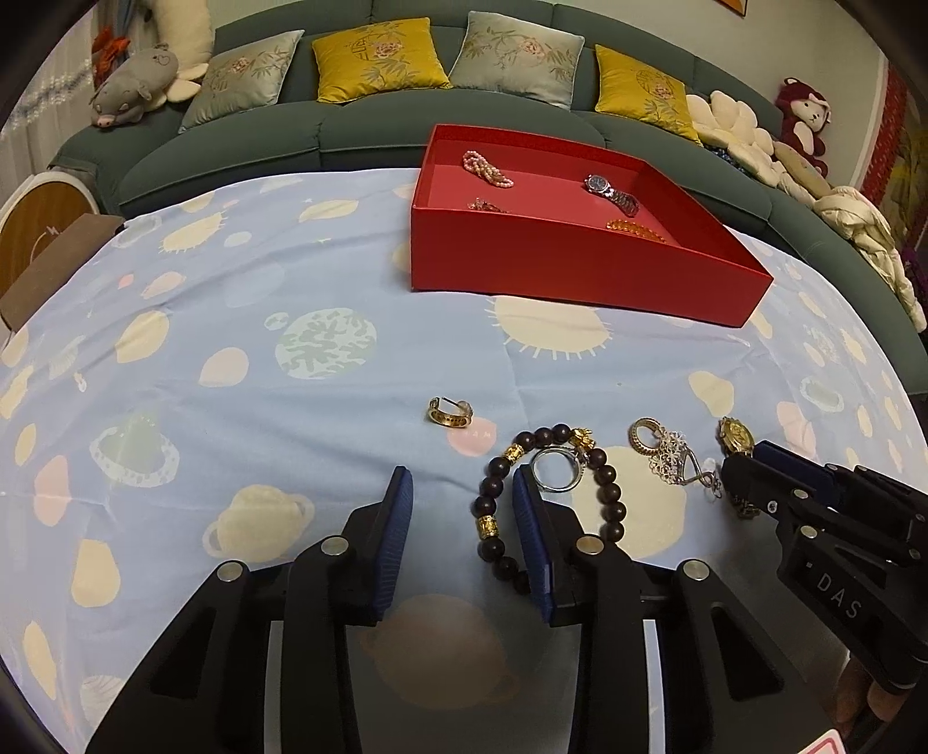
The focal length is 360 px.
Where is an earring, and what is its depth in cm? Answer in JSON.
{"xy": [449, 420], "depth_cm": 14.3}
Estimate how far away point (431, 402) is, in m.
0.15
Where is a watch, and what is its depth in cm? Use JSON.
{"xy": [594, 184], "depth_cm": 32.5}
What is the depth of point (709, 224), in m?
0.23
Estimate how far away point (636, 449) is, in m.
0.14
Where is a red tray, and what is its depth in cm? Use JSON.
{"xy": [552, 247], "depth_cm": 16.9}
